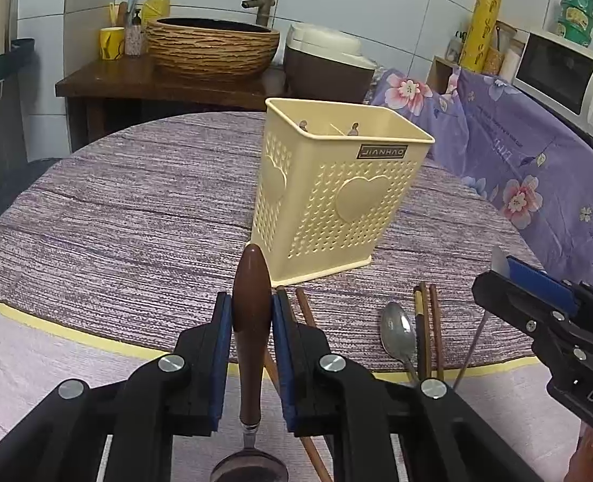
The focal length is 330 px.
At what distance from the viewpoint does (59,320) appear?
0.692ft

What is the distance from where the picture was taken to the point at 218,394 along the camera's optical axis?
78 millimetres

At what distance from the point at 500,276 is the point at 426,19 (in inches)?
53.31

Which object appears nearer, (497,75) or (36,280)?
(36,280)

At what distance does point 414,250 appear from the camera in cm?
39.6

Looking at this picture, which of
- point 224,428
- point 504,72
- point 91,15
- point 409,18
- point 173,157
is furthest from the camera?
point 409,18

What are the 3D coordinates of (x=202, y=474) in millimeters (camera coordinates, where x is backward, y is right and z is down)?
(-168, -54, 153)

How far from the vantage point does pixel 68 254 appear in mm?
258

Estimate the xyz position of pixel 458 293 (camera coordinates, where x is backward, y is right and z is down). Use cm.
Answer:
(-36.0, 19.5, 6.5)

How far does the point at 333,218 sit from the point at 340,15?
1.102 m

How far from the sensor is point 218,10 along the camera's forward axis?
0.926 m

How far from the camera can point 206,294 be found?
0.279 meters

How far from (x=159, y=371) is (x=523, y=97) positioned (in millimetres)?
1121

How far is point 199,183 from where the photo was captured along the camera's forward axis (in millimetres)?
399

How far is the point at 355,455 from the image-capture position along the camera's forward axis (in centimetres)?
5.5

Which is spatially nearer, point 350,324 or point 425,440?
point 425,440

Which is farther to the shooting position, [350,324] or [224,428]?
[350,324]

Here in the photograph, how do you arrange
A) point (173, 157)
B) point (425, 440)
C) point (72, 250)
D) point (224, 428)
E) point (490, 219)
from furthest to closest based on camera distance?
point (490, 219) → point (173, 157) → point (72, 250) → point (224, 428) → point (425, 440)

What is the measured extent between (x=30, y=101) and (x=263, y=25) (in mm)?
789

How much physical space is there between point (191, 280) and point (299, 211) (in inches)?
4.66

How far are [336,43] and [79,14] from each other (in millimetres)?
713

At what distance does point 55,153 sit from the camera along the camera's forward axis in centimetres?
77.4

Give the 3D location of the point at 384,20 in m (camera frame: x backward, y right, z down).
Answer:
(-1.038, 0.370, -0.833)
